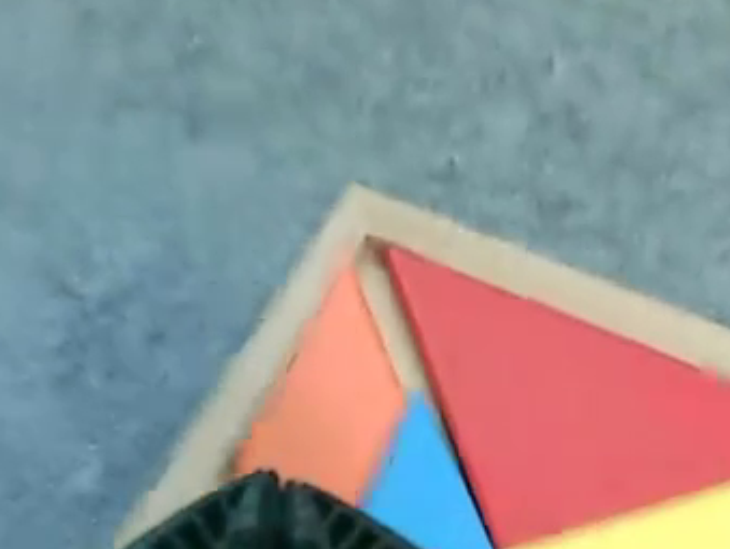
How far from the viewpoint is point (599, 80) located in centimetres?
22.8

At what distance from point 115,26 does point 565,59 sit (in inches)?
4.43

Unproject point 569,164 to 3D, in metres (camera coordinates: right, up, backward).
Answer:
(0.045, 0.024, -0.217)

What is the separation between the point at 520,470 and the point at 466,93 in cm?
9.6

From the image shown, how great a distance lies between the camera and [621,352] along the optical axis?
18.3cm

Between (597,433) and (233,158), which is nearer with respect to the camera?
(597,433)

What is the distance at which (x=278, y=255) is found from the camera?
21.2 centimetres

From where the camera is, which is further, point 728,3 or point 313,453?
point 728,3

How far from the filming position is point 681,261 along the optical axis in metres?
0.202

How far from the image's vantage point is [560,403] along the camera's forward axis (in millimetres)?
179

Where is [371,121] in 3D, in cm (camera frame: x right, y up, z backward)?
(0.1, 3.6, -22.8)

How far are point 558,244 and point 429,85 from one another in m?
0.052

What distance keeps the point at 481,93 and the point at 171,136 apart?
7.4cm

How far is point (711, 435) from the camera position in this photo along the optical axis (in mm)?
174

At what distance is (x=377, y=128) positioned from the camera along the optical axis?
226 mm

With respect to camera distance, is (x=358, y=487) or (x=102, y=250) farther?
(x=102, y=250)

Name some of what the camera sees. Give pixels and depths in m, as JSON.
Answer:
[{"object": "square wooden tray", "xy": [281, 328], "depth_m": 0.193}, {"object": "red triangle", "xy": [578, 403], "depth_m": 0.179}]

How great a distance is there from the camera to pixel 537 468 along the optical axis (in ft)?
0.568
